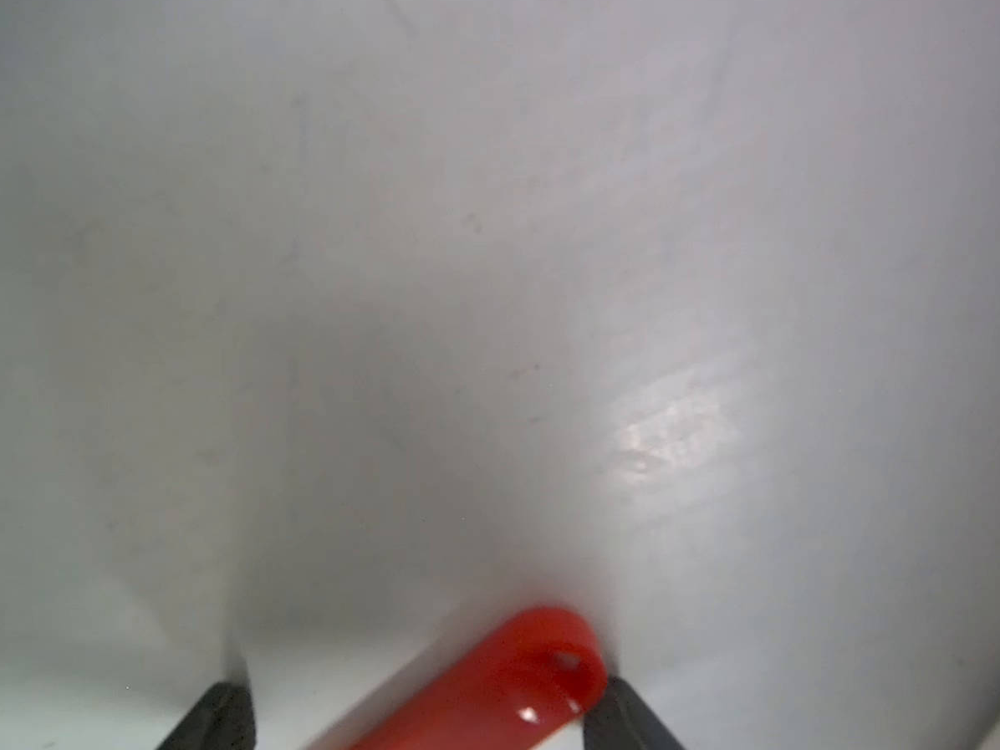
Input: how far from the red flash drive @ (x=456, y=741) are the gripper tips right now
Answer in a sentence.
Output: From the fingertips, the distance to the red flash drive @ (x=456, y=741) comes to 7 mm.
